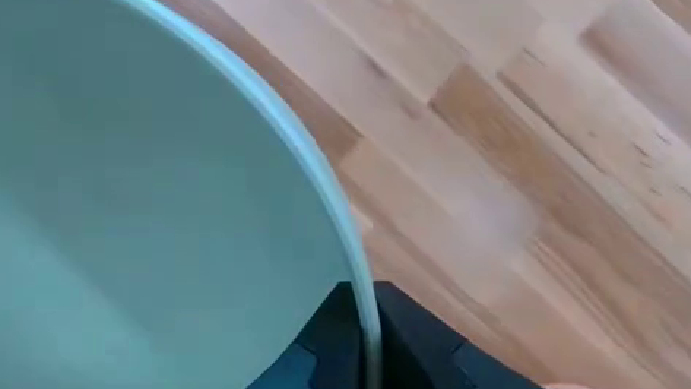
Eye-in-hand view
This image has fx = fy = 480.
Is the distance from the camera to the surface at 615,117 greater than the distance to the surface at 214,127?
Yes.
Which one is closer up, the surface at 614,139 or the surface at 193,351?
The surface at 193,351.
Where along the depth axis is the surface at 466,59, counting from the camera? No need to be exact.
Approximately 13 inches.
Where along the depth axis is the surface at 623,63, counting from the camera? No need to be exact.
Approximately 12 inches.
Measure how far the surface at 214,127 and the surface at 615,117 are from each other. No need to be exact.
Approximately 12 inches.
